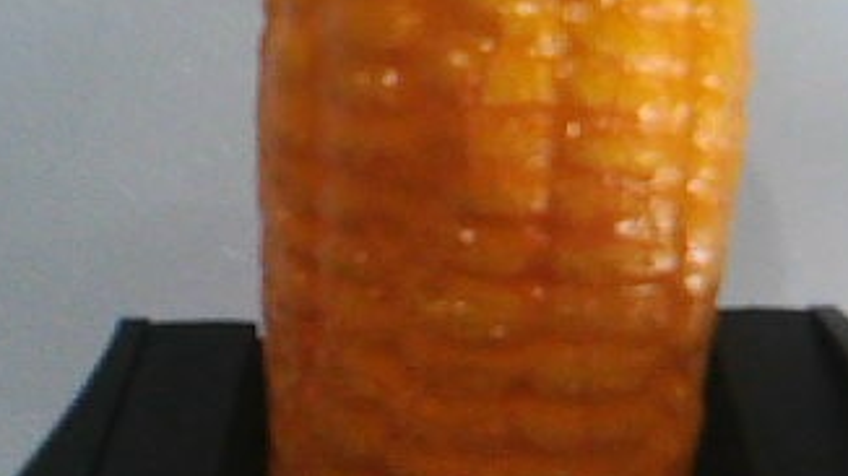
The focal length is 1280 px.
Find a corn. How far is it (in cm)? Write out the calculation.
Position in the image: (508, 227)
Endpoints: (264, 218), (732, 218)
Span in the image = 732 − 264 = 468 px
Real span ≈ 3.7 cm
Distance = focal length × real span ÷ span in the image = 1280 × 3.7 ÷ 468 = 10.1 cm
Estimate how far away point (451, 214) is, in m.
0.09
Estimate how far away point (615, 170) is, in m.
0.09
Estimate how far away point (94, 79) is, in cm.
16.7
